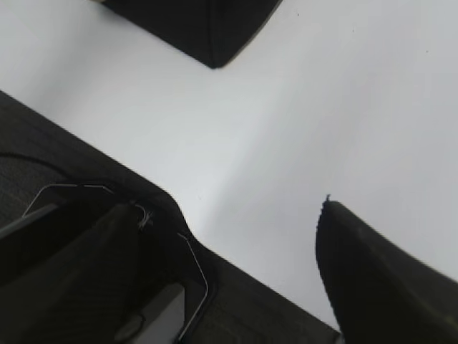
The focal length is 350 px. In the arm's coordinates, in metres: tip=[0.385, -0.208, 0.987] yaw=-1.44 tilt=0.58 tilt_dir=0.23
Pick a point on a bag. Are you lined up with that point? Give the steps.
Bag: at (204, 29)
Spot straight below the gripper: (238, 219)
Error right in the image ≈ -0.026 m
Error up in the image ≈ 0.156 m
Image right, in the arm's axes = (cos(yaw), sin(yaw)) = (cos(-1.44), sin(-1.44)) = (0.130, -0.991)
Image up, in the arm's axes = (-sin(yaw), cos(yaw)) = (0.991, 0.130)
Move = error right · image right + error up · image up = -0.026 · (0.130, -0.991) + 0.156 · (0.991, 0.130) = (0.151, 0.046) m
New position = tip + move = (0.385, -0.208) + (0.151, 0.046) = (0.536, -0.162) m
Length of the move = √(0.151² + 0.046²) = 0.158 m
Lined up (within 0.02 m)? 0.158 ≥ 0.02, so no
